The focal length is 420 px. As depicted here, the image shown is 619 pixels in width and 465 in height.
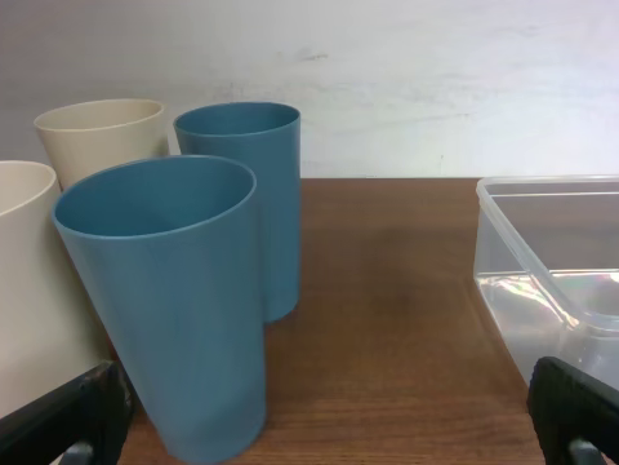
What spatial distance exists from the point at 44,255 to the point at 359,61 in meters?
0.454

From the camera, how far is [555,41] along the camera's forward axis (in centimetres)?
52.2

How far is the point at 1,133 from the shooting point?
25.08 inches

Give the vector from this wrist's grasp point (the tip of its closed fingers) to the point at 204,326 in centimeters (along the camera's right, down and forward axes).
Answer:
(-5.3, 0.9, 10.2)

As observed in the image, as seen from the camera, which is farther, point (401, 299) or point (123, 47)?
point (123, 47)

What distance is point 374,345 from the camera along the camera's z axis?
33.5cm

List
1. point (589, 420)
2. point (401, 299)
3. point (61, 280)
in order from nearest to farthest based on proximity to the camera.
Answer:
point (589, 420) < point (61, 280) < point (401, 299)

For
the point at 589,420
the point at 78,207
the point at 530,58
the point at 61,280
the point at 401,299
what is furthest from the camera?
the point at 530,58

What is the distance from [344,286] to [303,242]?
0.094 metres

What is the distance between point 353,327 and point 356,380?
56 mm

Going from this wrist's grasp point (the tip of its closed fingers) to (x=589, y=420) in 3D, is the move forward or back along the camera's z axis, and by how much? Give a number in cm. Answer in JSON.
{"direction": "back", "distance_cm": 2.4}

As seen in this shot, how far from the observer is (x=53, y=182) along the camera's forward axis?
227mm

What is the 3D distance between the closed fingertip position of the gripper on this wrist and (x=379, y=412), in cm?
21.1

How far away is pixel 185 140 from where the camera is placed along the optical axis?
28.6 centimetres

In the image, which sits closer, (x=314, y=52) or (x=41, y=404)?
(x=41, y=404)

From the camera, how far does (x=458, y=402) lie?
28.4 centimetres

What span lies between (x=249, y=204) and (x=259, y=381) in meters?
0.120

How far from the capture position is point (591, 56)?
1.731 feet

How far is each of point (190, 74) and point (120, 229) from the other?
1.326 feet

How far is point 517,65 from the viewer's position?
1.771ft

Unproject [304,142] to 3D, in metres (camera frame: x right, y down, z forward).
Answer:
(-0.006, -0.131, 0.614)

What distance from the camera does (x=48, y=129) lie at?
11.59 inches

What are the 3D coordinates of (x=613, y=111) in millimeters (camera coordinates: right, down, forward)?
(426, -169, 559)

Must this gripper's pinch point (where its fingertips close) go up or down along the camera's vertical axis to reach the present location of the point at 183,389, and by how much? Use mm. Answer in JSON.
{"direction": "down", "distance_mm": 45}

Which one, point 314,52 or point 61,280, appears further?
point 314,52

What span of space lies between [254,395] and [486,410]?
0.518 ft

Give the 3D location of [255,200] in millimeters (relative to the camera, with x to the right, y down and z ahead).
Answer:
(-25, -15, 198)
